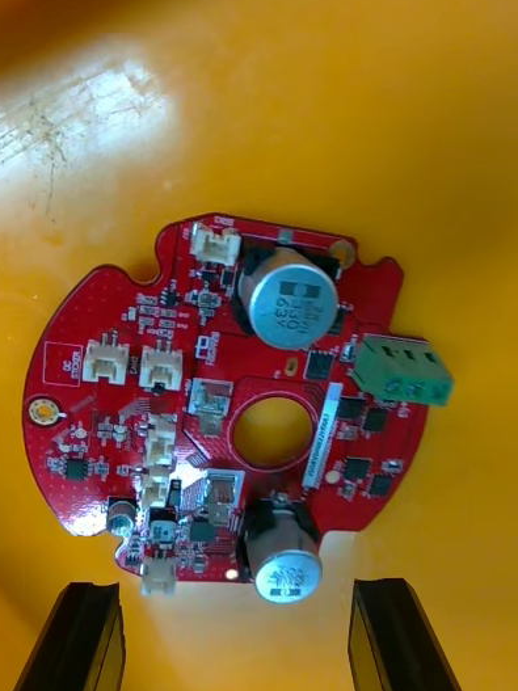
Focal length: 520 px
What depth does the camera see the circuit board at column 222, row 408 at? Roughly 4.3 inches.
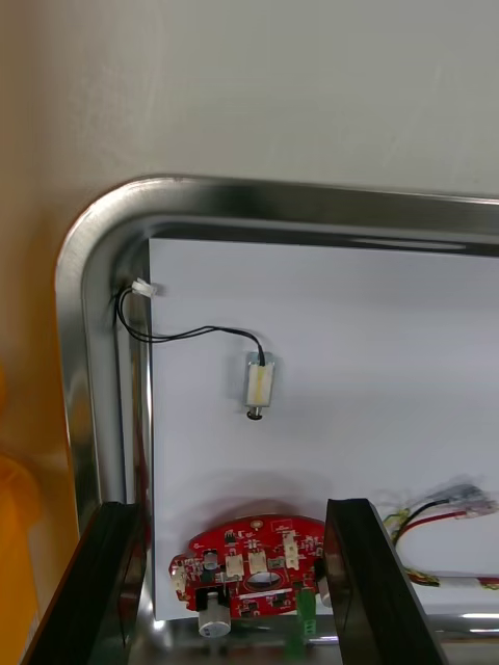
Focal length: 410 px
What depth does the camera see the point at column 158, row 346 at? Roughly 6.7 inches.
